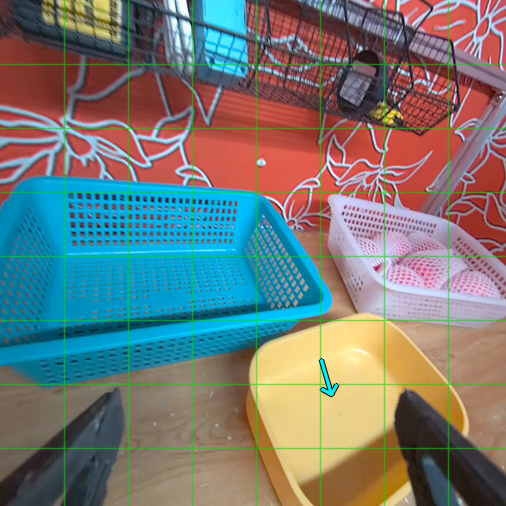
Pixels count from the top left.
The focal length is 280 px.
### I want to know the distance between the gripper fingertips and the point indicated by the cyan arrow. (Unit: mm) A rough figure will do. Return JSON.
{"value_mm": 309}

